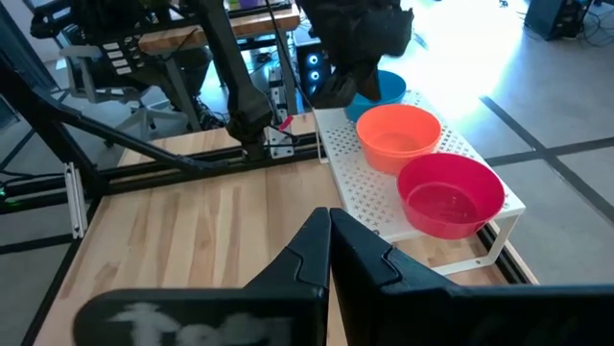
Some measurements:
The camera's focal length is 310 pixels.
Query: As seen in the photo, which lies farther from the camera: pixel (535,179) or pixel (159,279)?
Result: pixel (535,179)
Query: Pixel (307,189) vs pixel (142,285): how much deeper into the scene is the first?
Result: 0.4 feet
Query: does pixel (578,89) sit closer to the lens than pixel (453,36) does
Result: yes
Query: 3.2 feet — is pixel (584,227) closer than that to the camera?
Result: no
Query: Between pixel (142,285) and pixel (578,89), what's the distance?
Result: 9.6 feet
